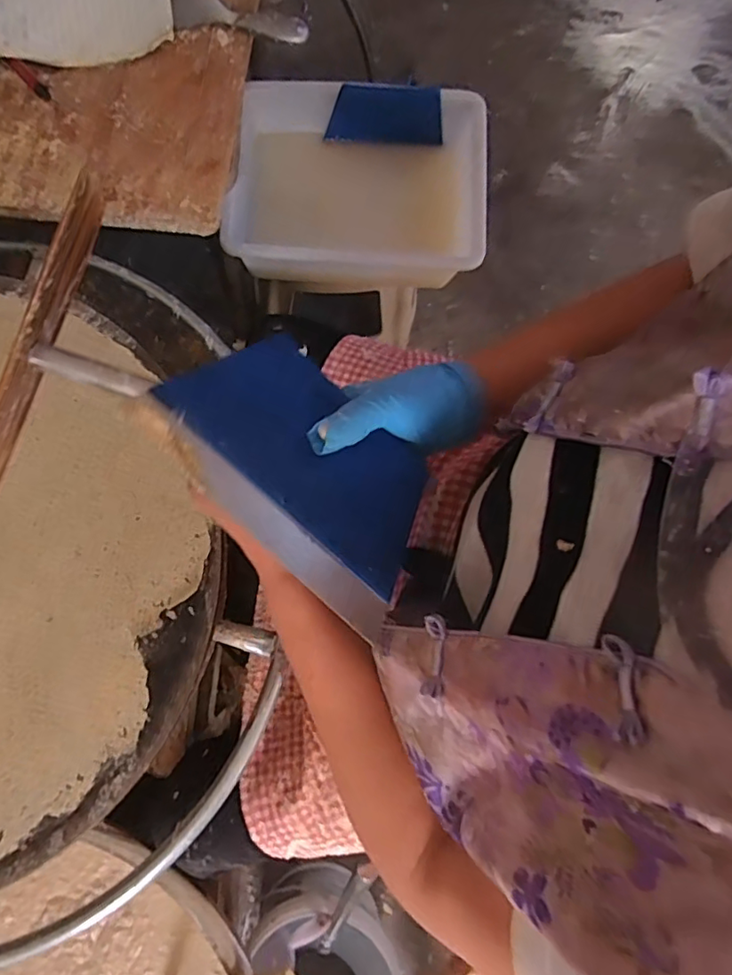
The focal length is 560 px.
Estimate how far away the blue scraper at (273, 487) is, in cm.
34.6
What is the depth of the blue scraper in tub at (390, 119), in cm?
82.4
